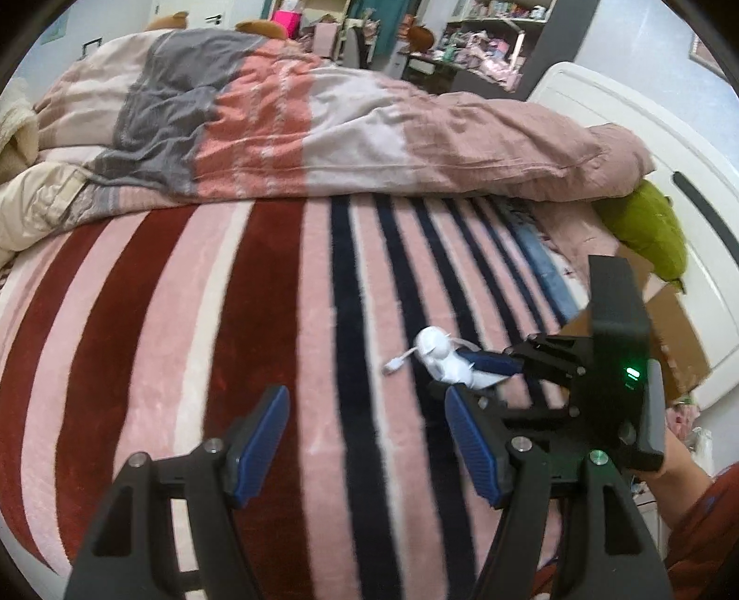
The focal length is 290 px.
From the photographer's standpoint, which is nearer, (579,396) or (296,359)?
(579,396)

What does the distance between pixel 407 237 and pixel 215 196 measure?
10.61 inches

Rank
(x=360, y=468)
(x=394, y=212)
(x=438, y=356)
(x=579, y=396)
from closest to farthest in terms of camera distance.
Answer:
(x=579, y=396), (x=360, y=468), (x=438, y=356), (x=394, y=212)

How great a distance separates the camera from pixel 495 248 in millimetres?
442

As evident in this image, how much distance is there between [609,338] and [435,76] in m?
1.737

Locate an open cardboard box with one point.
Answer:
(673,333)

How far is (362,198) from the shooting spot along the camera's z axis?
425 millimetres

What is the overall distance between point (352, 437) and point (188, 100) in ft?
1.580

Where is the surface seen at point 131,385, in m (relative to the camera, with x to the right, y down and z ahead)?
(-0.193, 0.066, 0.164)

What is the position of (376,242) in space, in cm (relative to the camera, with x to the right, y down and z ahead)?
(0.9, -7.4, 36.1)

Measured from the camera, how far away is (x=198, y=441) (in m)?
0.161

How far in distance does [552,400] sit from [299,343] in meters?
0.288

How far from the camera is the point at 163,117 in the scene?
27.4 centimetres

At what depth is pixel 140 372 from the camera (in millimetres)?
174

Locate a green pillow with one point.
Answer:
[655, 235]

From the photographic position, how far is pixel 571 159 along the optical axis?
0.389m

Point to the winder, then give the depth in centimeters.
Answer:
(439, 359), 24.4 centimeters

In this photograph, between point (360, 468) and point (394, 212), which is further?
point (394, 212)

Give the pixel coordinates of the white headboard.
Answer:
(650, 151)

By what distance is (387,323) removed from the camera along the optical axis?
28.1cm

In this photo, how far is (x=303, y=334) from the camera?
0.808 feet
